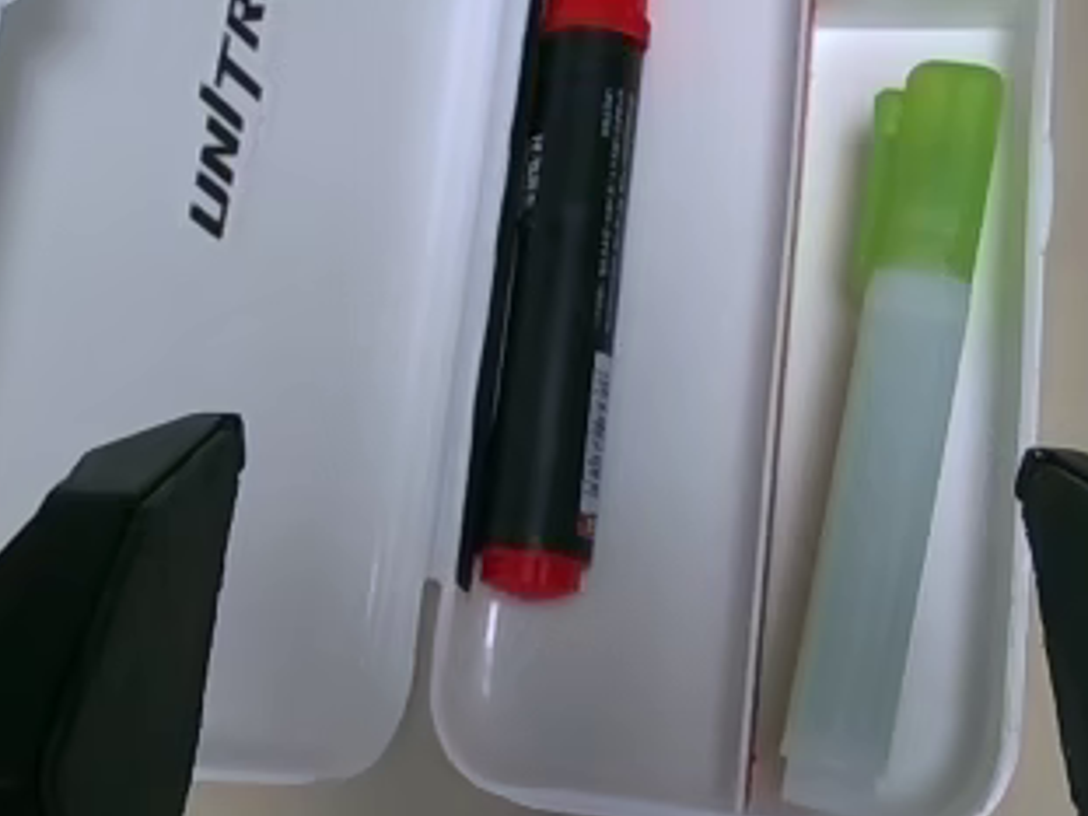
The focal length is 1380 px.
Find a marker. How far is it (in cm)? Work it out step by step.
Location: (564, 250)
Opposite edges: (514, 230), (622, 242)
Apparent size = sqrt((622 - 514)^2 + (242 - 230)^2) = 109 px
Real size: about 1.7 cm
Depth = focal length * real size / apparent size = 1380 * 1.7 / 109 = 21.5 cm
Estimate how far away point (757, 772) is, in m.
0.21
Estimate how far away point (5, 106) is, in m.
0.16
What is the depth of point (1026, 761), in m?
0.20
